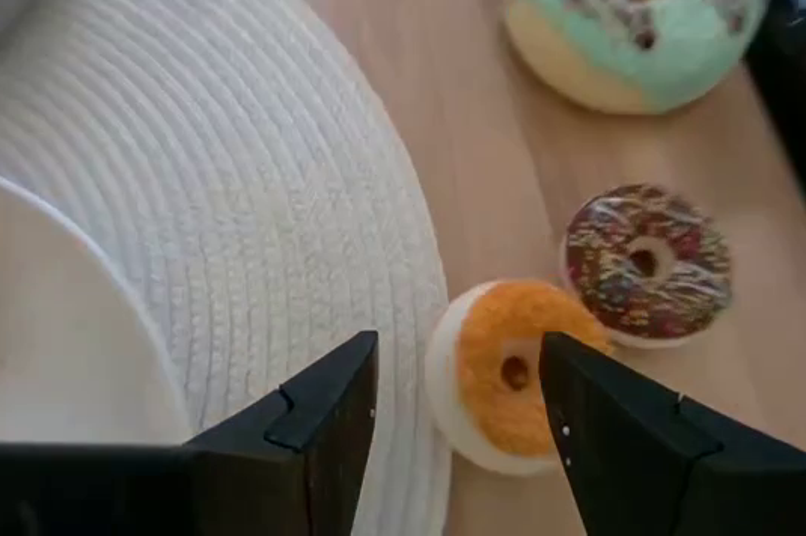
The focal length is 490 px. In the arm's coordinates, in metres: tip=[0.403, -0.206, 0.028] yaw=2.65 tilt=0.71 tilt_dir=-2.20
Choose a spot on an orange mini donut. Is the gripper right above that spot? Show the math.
Orange mini donut: pixel (509, 371)
Going straight down, the gripper lands at: (444, 360)
Offset right in the picture ≈ 0.017 m
Offset up in the picture ≈ -0.002 m
Picture right, in the arm's axes = (cos(yaw), sin(yaw)) = (cos(2.65), sin(2.65)) = (-0.882, 0.472)
Picture up, in the arm's axes = (-sin(yaw), cos(yaw)) = (-0.472, -0.882)
Move = offset right × picture right + offset up × picture up = 0.017 × (-0.882, 0.472) + (-0.002) × (-0.472, -0.882) = (-0.014, 0.010) m
Target = tip + move = (0.403, -0.206) + (-0.014, 0.010) = (0.389, -0.196) m
Distance to move = √((-0.014)² + 0.010²) = 0.017 m
Lined up (within 0.02 m)? 0.017 < 0.02, so yes
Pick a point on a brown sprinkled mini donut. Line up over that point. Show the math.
Brown sprinkled mini donut: pixel (647, 262)
Going straight down, the gripper lands at: (444, 360)
Offset right in the picture ≈ 0.060 m
Offset up in the picture ≈ 0.029 m
Picture right, in the arm's axes = (cos(yaw), sin(yaw)) = (cos(2.65), sin(2.65)) = (-0.882, 0.472)
Picture up, in the arm's axes = (-sin(yaw), cos(yaw)) = (-0.472, -0.882)
Move = offset right × picture right + offset up × picture up = 0.060 × (-0.882, 0.472) + 0.029 × (-0.472, -0.882) = (-0.067, 0.003) m
Target = tip + move = (0.403, -0.206) + (-0.067, 0.003) = (0.336, -0.203) m
Distance to move = √((-0.067)² + 0.003²) = 0.067 m
Lined up before moving (within 0.02 m)? 0.067 ≥ 0.02, so no
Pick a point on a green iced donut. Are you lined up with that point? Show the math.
Green iced donut: pixel (635, 44)
Going straight down, the gripper lands at: (444, 360)
Offset right in the picture ≈ 0.057 m
Offset up in the picture ≈ 0.089 m
Picture right, in the arm's axes = (cos(yaw), sin(yaw)) = (cos(2.65), sin(2.65)) = (-0.882, 0.472)
Picture up, in the arm's axes = (-sin(yaw), cos(yaw)) = (-0.472, -0.882)
Move = offset right × picture right + offset up × picture up = 0.057 × (-0.882, 0.472) + 0.089 × (-0.472, -0.882) = (-0.092, -0.052) m
Target = tip + move = (0.403, -0.206) + (-0.092, -0.052) = (0.311, -0.258) m
Distance to move = √((-0.092)² + (-0.052)²) = 0.106 m
Lined up (within 0.02 m)? 0.106 ≥ 0.02, so no
